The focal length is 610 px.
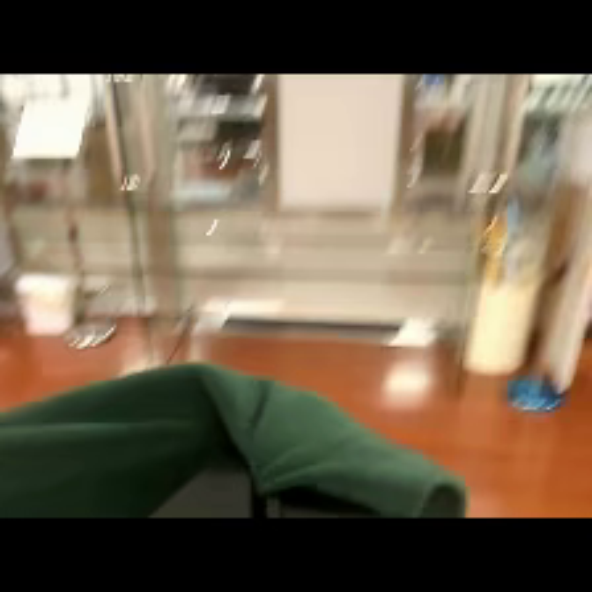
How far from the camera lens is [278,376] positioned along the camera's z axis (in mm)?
1348

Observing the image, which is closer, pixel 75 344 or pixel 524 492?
pixel 524 492

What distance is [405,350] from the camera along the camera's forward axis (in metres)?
1.439

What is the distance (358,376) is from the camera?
134.3cm

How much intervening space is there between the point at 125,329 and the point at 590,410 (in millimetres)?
1074

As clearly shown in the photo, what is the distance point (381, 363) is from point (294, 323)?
0.915 ft

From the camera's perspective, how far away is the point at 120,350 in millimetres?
1459

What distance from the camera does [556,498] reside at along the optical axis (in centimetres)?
101.0

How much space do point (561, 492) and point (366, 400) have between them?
15.47 inches

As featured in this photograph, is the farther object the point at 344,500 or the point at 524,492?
the point at 524,492

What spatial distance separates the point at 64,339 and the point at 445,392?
0.911 meters

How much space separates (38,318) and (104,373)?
0.360 meters

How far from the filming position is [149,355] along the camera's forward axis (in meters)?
1.436

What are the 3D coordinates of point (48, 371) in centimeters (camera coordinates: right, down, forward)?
(-47.2, 9.5, 137.7)

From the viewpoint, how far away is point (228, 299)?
1.693m

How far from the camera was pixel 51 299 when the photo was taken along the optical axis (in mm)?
1593

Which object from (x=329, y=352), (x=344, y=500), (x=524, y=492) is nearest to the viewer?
(x=344, y=500)

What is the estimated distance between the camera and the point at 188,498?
139 mm

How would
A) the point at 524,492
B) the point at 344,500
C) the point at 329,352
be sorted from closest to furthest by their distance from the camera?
1. the point at 344,500
2. the point at 524,492
3. the point at 329,352

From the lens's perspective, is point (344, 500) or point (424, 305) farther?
point (424, 305)

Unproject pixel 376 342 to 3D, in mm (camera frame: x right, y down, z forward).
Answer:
(292, 31, 1475)

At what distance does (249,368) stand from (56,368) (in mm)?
443

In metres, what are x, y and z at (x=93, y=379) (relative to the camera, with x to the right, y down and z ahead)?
(-0.362, 0.110, 1.347)
